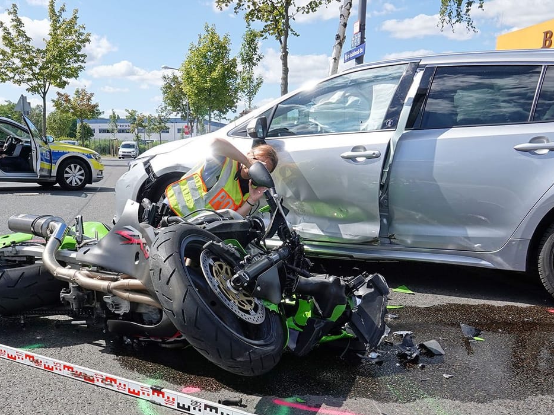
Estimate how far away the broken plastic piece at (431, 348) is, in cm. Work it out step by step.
Edges: (418, 348), (442, 347)
Real size ≈ 14.3 cm
Size in pixels = √((442 - 418)² + (348 - 347)²) = 24 px
Focal length ≈ 500 px
Distance = focal length · real size / size in pixels = 500 · 14.3 / 24 = 297.9 cm
